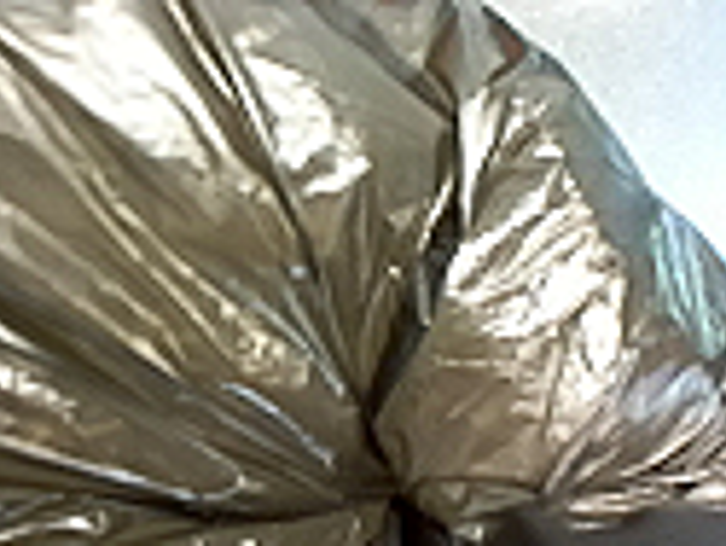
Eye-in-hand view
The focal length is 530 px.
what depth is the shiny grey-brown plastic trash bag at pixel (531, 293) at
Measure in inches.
4.6 in, roughly.
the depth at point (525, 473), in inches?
The depth is 4.6 in.
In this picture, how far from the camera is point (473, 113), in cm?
Somewhere near 12.2 cm.
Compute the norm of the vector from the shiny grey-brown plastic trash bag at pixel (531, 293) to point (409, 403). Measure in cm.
About 3.7 cm apart.
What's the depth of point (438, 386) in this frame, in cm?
The camera is 11.8 cm from point (438, 386).
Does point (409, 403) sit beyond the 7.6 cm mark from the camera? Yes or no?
Yes.
